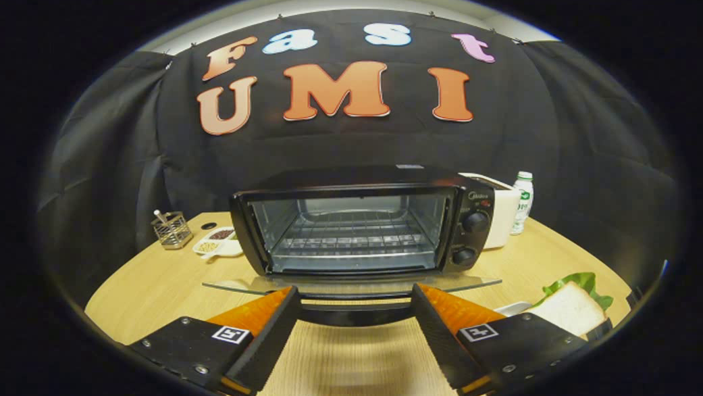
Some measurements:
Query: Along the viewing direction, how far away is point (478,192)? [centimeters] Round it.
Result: Depth: 26 cm.
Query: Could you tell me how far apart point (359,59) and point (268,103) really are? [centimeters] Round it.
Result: About 35 cm.
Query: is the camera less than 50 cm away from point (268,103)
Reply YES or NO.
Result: NO.
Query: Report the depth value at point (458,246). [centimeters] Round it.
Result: Depth: 29 cm.
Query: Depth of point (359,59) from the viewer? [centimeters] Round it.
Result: It's roughly 60 cm from the lens.
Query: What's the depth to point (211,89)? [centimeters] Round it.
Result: Close to 65 cm.
